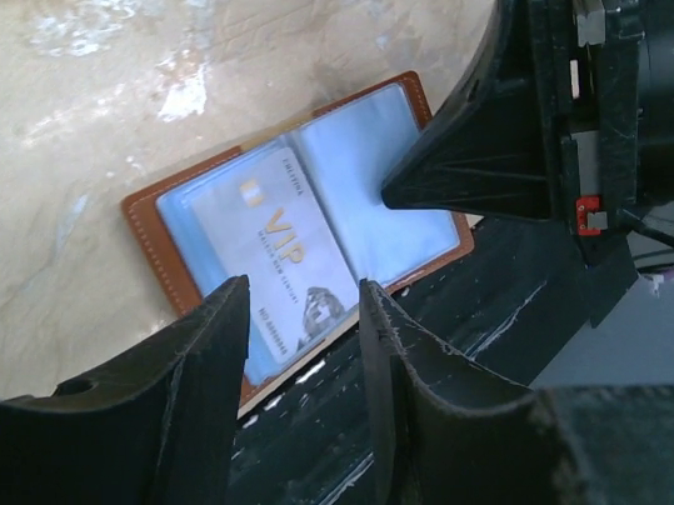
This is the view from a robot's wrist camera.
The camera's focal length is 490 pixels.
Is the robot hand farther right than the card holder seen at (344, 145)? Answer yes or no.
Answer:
No.
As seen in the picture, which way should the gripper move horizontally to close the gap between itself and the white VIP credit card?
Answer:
left
